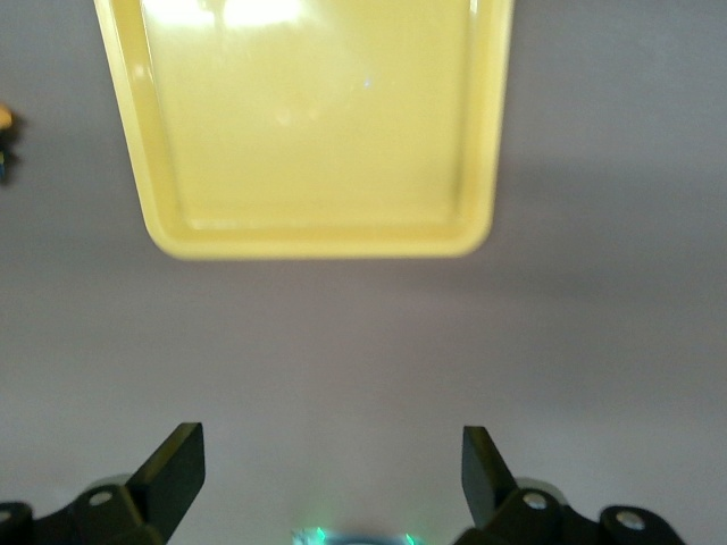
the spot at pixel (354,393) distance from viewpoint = 545mm
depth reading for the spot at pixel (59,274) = 482mm
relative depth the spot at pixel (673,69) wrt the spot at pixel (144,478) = 279mm
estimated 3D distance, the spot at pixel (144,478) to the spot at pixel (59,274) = 467mm
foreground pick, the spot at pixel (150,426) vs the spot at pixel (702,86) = The spot at pixel (702,86)
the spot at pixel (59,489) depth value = 621mm
